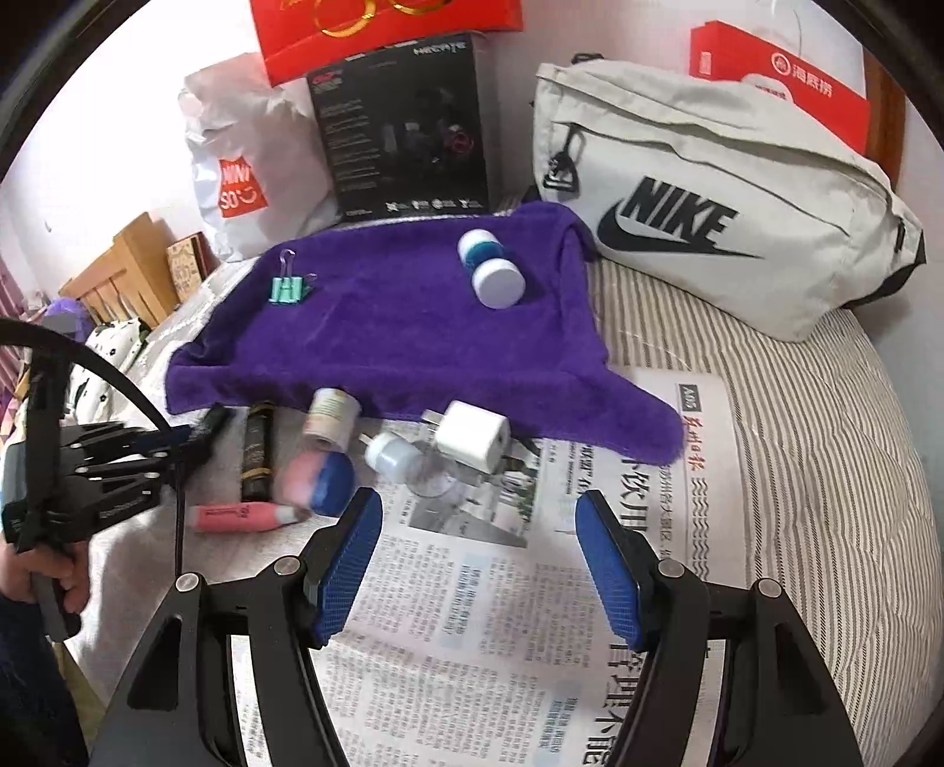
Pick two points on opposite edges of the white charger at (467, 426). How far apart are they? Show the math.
Real size: about 2.8 cm
Opposite edges: (453, 459), (476, 407)
Size in the image = sqrt((476 - 453)^2 + (459 - 407)^2) = 57 px
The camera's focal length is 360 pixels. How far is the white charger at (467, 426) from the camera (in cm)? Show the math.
Distance from the camera = focal length * real size / size in the image = 360 * 2.8 / 57 = 17.7 cm
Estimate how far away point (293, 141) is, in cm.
32.3
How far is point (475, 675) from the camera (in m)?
0.122
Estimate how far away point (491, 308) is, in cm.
26.9
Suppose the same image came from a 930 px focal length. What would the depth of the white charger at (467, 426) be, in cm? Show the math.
Distance from the camera = focal length * real size / size in the image = 930 * 2.8 / 57 = 45.7 cm
